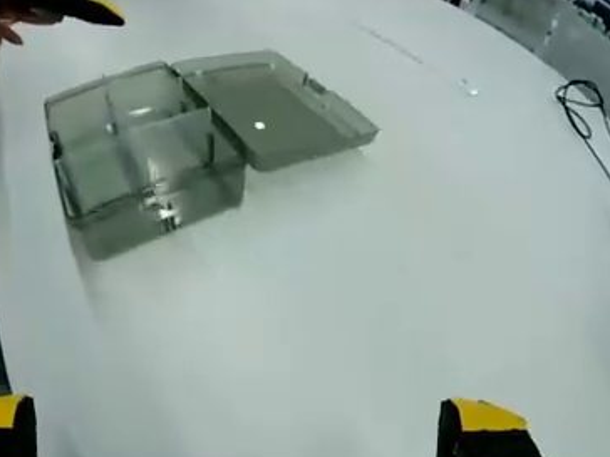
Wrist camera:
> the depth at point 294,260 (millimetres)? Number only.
224
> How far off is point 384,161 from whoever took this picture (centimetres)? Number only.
30.2
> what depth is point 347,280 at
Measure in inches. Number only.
8.7
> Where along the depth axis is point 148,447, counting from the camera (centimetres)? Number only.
13.9
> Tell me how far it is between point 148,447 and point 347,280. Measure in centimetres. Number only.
15.2
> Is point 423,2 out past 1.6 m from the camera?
No.
